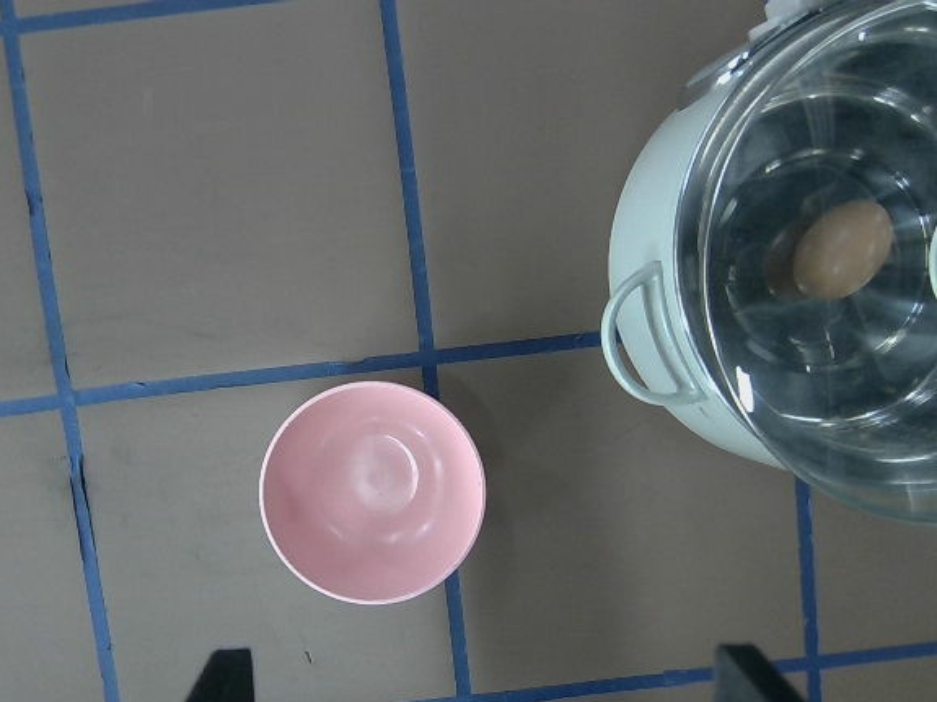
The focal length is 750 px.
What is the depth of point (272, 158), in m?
0.481
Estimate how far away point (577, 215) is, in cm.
48.4
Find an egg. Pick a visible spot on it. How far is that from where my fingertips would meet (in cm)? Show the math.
Where the fingertips would meet: pixel (478, 664), depth ≈ 16.0 cm
Egg: pixel (844, 245), depth ≈ 41.4 cm
Ahead = object depth − fingertip depth = 41.4 − 16.0 = 25.4 cm
Right of the fingertips ≈ 22.1 cm
Down from the fingertips ≈ -13.8 cm
Total distance = √(ahead² + right² + down²) = √(25.4² + 22.1² + (-13.8)²) = 36.4 cm
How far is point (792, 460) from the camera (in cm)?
37.0
